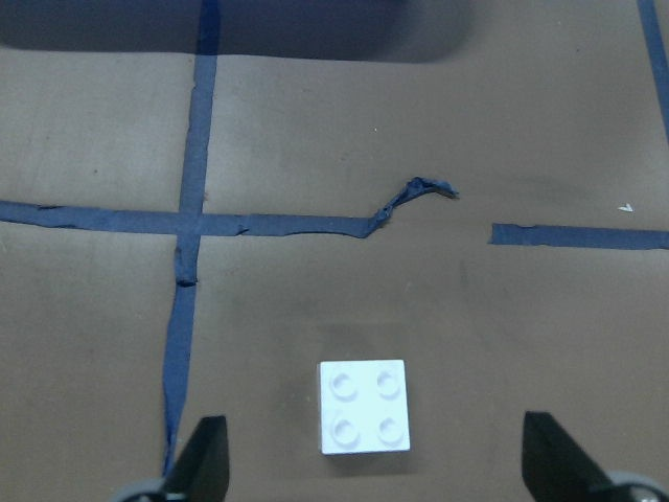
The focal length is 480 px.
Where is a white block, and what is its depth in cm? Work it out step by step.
Pixel: (363, 392)
Endpoints: (363, 361), (365, 452)
Apparent span = √((365 − 363)² + (452 − 361)²) = 91 px
Actual span ≈ 3.2 cm
Depth = focal length × actual span ÷ apparent span = 480 × 3.2 ÷ 91 = 16.9 cm
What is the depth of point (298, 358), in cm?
20.0
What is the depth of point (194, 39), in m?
0.24
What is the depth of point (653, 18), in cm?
27.2
